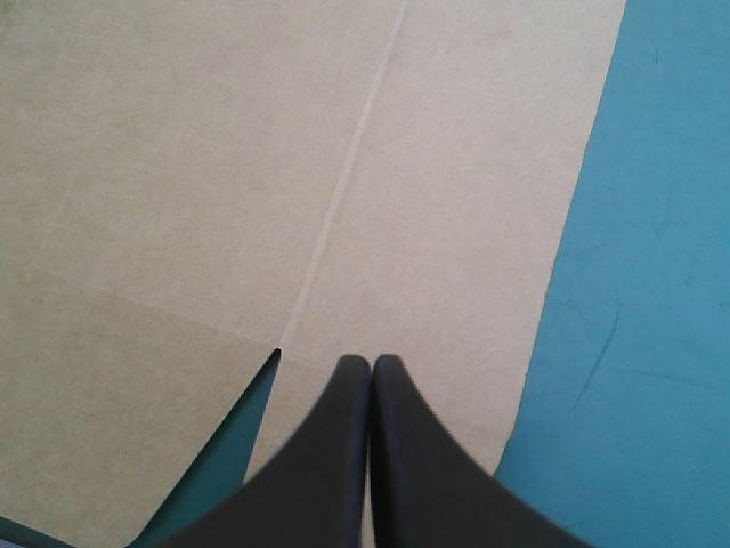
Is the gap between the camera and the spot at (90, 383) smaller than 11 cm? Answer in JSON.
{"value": false}
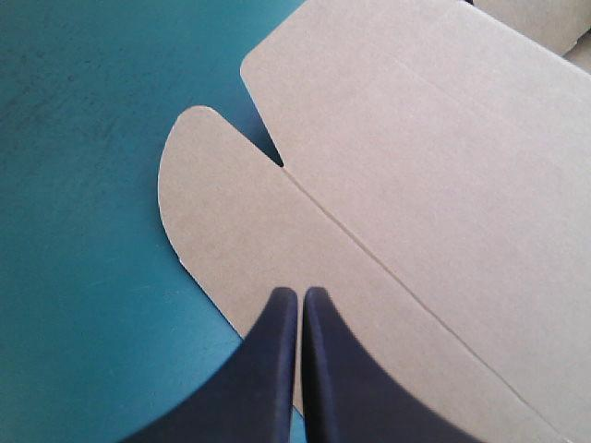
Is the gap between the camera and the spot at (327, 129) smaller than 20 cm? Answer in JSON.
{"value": false}
